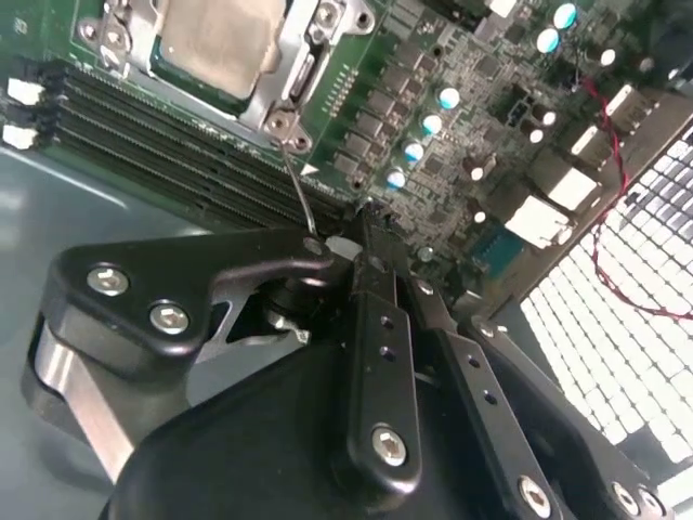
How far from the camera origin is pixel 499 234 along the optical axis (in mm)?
210

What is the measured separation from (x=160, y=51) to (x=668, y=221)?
0.639 feet

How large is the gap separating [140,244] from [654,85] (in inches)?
7.58

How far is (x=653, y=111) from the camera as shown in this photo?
16.7cm

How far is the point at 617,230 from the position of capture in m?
0.16

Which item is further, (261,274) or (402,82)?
(402,82)

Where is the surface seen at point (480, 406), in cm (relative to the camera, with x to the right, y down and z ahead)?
(2.5, 2.7, 7.7)

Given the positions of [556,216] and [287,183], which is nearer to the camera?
[556,216]

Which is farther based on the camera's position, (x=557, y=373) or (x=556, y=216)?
(x=556, y=216)

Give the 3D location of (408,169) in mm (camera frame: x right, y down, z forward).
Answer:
(30, -41, 199)

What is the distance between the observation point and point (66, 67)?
0.17m

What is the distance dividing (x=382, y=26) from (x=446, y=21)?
0.98 inches

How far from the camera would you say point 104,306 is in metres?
0.07

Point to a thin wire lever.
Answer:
[298, 184]

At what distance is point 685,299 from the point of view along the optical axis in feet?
0.42

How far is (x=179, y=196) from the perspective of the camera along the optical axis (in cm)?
20.7

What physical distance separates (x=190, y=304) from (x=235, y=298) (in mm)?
19

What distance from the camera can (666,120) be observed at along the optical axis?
15.9cm
